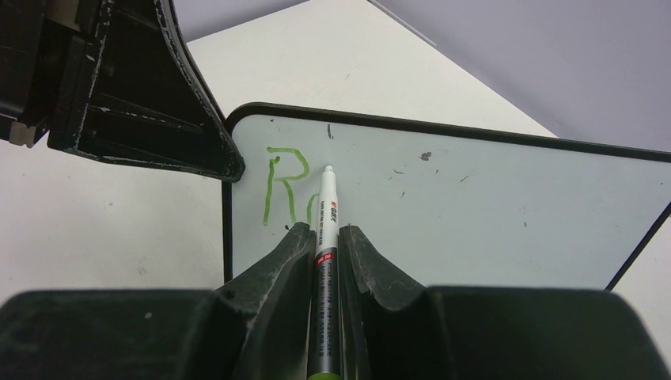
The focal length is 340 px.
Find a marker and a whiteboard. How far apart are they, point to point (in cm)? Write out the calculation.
Marker: at (324, 310), depth ~ 10.7 cm
Whiteboard: at (483, 213), depth ~ 22.0 cm
Offset across the image ~ 10.1 cm
Depth offset = 22.0 - 10.7 = 11.3 cm
Total distance = sqrt(offset across the image**2 + depth offset**2) = sqrt(10.1**2 + 11.3**2) = 15.2 cm
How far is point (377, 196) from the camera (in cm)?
20.9
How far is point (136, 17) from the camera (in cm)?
13.1
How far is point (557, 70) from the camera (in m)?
0.502
